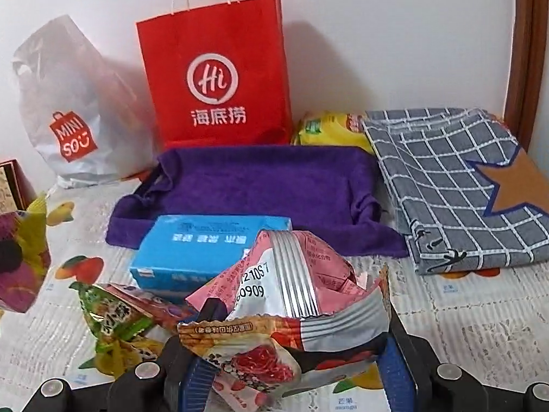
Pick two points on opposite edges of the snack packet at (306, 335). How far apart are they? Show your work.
Actual span ≈ 4.8 cm
Endpoints: (239, 261), (344, 378)
Span in pixels = √((344 − 239)² + (378 − 261)²) = 157 px
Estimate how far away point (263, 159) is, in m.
0.536
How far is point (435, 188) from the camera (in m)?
0.422
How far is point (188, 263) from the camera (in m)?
0.300
